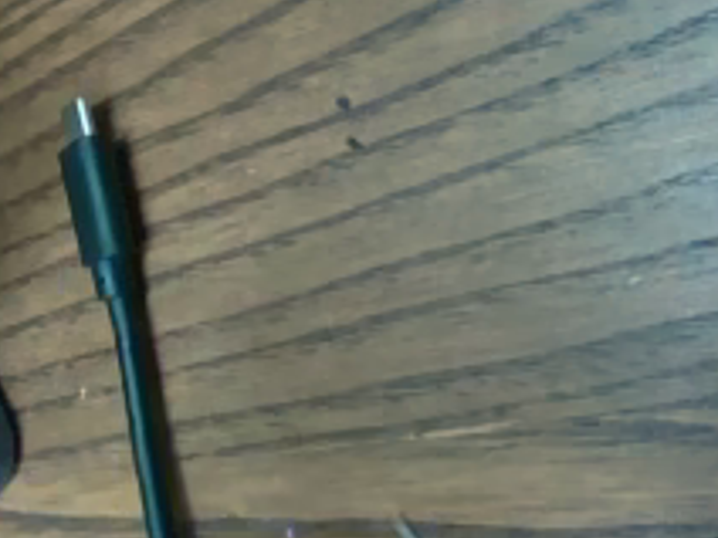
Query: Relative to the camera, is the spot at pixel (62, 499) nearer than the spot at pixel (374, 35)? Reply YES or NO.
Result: NO
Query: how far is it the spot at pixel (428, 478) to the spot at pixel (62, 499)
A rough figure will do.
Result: 3 inches
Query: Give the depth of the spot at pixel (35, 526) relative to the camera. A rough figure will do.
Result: 8 inches
